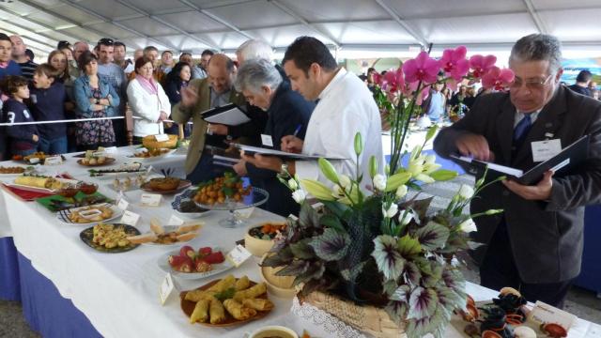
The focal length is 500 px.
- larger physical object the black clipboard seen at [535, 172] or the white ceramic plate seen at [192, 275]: The black clipboard.
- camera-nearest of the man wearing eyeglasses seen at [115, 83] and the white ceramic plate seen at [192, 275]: The white ceramic plate.
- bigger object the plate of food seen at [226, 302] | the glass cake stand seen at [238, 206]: The glass cake stand.
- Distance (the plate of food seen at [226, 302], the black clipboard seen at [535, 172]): 1.1 meters.
